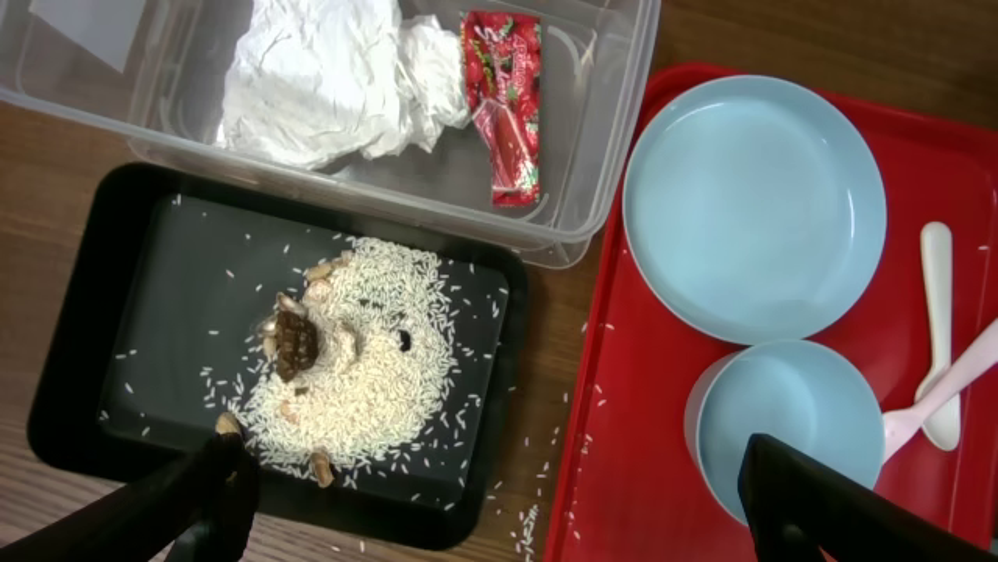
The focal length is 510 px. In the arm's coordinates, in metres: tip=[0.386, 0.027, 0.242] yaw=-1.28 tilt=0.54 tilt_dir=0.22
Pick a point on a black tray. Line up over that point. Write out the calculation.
Black tray: at (156, 248)
Going straight down, the gripper lands at: (482, 364)
Gap right in the image ≈ -0.218 m
Gap up in the image ≈ 0.076 m
Image right, in the arm's axes = (cos(yaw), sin(yaw)) = (cos(-1.28), sin(-1.28)) = (0.287, -0.958)
Image up, in the arm's axes = (-sin(yaw), cos(yaw)) = (0.958, 0.287)
Move = gap right × image right + gap up × image up = -0.218 × (0.287, -0.958) + 0.076 × (0.958, 0.287) = (0.010, 0.231) m
Target = tip + move = (0.386, 0.027) + (0.010, 0.231) = (0.396, 0.258) m
Length of the move = √(0.010² + 0.231²) = 0.231 m
Already lined up (within 0.02 m)? 0.231 ≥ 0.02, so no
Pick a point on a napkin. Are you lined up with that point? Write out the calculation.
Napkin: at (337, 78)
Going straight down, the gripper lands at: (482, 364)
Gap right in the image ≈ -0.097 m
Gap up in the image ≈ 0.187 m
Image right, in the arm's axes = (cos(yaw), sin(yaw)) = (cos(-1.28), sin(-1.28)) = (0.287, -0.958)
Image up, in the arm's axes = (-sin(yaw), cos(yaw)) = (0.958, 0.287)
Move = gap right × image right + gap up × image up = -0.097 × (0.287, -0.958) + 0.187 × (0.958, 0.287) = (0.151, 0.147) m
Target = tip + move = (0.386, 0.027) + (0.151, 0.147) = (0.537, 0.174) m
Length of the move = √(0.151² + 0.147²) = 0.211 m
Lined up (within 0.02 m)? 0.211 ≥ 0.02, so no
